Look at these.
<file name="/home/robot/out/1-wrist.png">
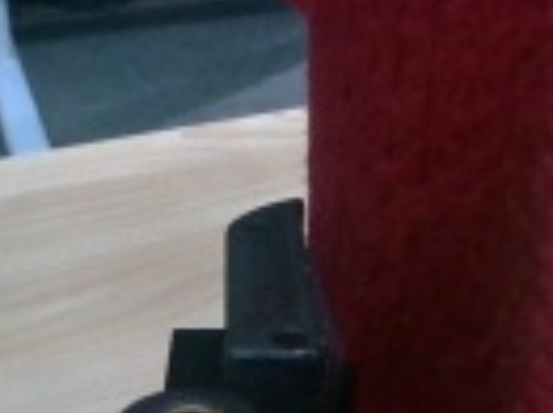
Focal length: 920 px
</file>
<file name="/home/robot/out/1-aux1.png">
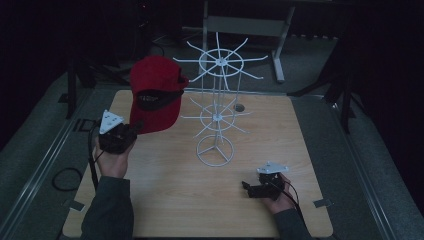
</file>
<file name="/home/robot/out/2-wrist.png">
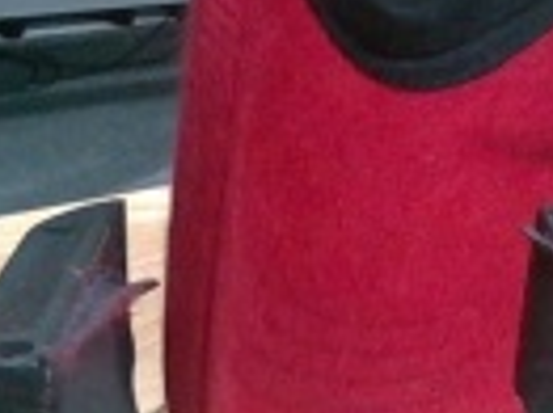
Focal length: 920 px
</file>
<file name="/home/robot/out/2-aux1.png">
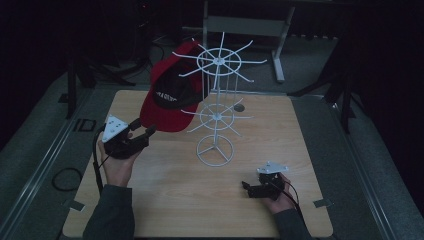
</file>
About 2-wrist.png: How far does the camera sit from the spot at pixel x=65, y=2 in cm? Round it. about 162 cm
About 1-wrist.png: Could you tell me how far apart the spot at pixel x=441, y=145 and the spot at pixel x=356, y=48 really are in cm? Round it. about 1 cm
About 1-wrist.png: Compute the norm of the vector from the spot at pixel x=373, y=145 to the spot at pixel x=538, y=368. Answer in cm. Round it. about 2 cm
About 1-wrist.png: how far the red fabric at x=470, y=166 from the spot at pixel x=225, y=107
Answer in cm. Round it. about 155 cm
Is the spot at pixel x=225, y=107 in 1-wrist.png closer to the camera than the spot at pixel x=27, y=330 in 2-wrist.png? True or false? false
